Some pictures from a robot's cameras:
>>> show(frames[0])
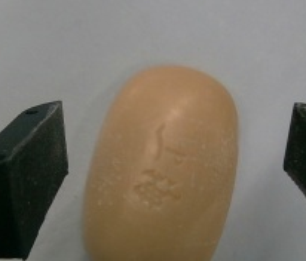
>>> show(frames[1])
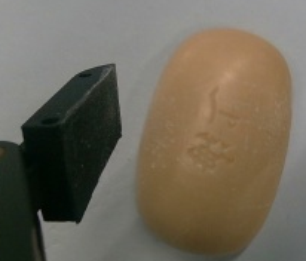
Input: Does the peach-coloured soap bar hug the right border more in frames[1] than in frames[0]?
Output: yes
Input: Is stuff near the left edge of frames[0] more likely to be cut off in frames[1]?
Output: no
